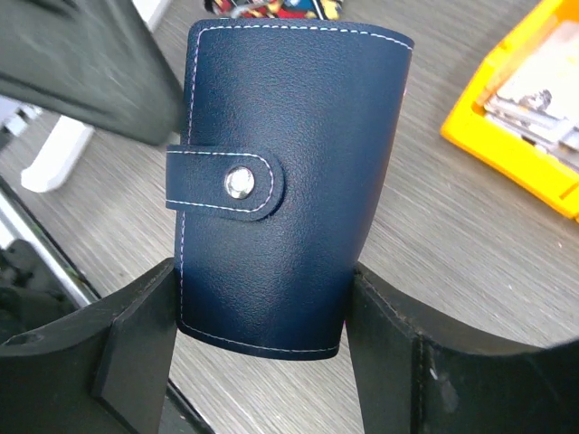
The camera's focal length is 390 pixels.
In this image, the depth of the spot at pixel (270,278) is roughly 11.6 cm.
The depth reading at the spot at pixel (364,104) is 11.4 cm.
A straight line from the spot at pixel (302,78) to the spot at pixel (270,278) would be 5.8 cm long.
